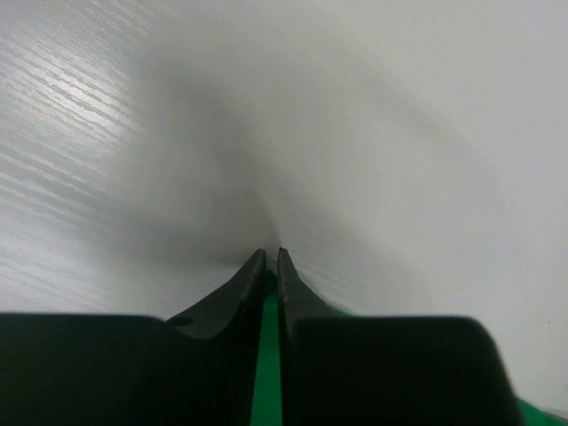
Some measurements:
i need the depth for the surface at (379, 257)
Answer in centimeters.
17.1

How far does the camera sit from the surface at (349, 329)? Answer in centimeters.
3.3

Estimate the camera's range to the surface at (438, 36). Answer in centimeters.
14.7

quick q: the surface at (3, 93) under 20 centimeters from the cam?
Yes

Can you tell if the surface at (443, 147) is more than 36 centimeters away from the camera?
No

